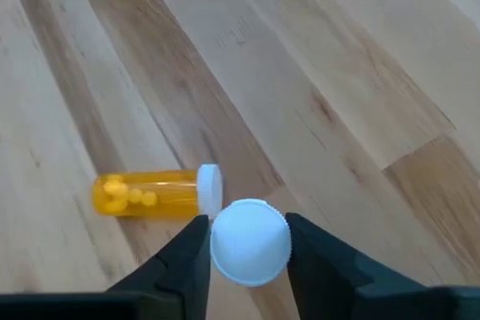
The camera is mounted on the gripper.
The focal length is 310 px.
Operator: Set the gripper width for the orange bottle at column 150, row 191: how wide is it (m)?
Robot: 0.023 m
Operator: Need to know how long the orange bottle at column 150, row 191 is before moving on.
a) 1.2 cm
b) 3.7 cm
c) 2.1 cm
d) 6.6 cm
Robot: d
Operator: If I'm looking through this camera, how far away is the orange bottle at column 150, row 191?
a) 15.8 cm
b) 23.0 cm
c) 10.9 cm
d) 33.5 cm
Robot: a
